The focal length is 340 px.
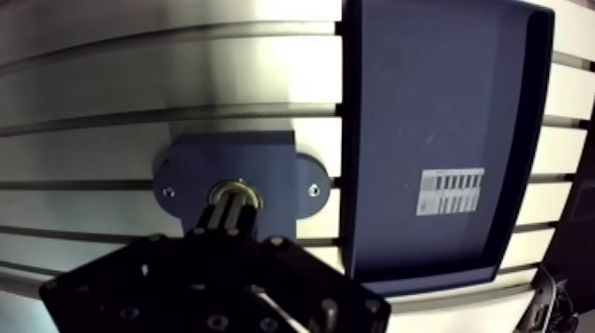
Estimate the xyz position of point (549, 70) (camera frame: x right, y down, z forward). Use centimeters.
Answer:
(15.8, -6.5, 15.8)

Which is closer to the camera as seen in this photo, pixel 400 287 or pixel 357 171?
pixel 357 171

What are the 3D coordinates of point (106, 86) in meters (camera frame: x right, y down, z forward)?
(-0.122, -0.058, 0.192)

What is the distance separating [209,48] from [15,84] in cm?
16.1

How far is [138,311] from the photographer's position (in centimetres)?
8.3

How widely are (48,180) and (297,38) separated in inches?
8.66

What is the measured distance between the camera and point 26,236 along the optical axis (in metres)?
0.25

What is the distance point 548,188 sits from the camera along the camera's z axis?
0.760 feet

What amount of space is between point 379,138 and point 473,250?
0.441 feet

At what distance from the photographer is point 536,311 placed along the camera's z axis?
28.6 cm

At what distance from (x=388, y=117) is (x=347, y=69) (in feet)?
0.12

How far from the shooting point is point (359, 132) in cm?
18.1

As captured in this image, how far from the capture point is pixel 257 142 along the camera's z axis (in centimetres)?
19.2

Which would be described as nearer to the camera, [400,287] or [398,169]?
[398,169]

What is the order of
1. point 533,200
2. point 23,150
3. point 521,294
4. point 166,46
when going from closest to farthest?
point 166,46 → point 23,150 → point 533,200 → point 521,294

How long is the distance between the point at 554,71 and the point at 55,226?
42.4cm

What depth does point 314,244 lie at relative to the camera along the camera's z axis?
252mm

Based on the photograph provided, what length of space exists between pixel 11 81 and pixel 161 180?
0.15 metres

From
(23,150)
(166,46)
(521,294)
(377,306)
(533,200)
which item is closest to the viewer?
(377,306)

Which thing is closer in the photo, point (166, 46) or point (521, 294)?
point (166, 46)

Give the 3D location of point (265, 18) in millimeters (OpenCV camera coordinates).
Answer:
(-16, -89, 177)

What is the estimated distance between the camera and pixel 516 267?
0.28 metres

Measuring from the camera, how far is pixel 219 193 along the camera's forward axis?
19.5cm
